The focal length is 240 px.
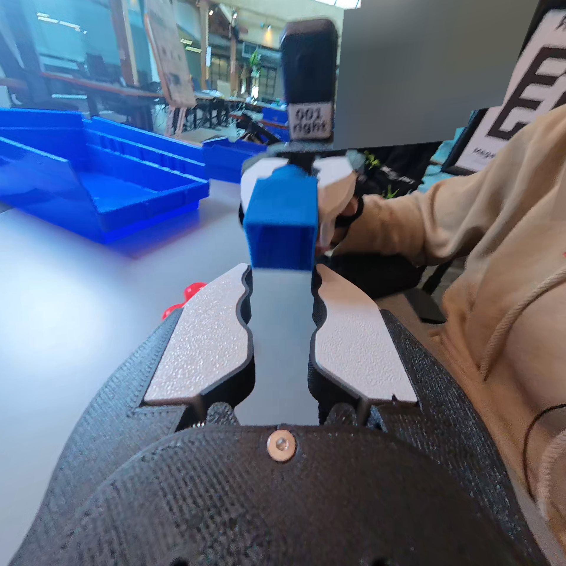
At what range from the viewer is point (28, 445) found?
0.459 ft

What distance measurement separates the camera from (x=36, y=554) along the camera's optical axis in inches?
1.55

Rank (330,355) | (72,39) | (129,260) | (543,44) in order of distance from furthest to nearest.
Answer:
(72,39), (543,44), (129,260), (330,355)

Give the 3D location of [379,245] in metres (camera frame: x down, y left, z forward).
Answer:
(-0.058, -0.148, 0.364)

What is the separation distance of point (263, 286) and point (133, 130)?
15.45 inches

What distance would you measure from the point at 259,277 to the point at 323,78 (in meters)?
0.209

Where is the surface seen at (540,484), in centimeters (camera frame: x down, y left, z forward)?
(14.2, -18.2, 16.8)

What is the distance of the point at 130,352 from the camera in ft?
0.648

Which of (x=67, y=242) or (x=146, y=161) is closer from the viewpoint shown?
(x=67, y=242)

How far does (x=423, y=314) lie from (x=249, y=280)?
43.1 centimetres

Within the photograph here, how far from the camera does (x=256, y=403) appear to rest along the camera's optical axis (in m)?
0.183

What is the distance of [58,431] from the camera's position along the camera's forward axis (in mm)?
147

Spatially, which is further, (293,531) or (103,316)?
(103,316)

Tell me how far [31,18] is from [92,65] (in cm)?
181.5

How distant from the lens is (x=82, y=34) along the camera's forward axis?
3.964 metres

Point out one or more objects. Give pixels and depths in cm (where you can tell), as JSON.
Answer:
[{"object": "empty blue bin", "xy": [122, 196]}, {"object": "blue mega block", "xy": [282, 227], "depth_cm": 10.2}, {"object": "grey table", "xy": [76, 306], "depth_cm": 22.4}, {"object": "red block", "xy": [190, 294]}]

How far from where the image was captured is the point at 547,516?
15.6 cm

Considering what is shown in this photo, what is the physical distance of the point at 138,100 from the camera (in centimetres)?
268.8
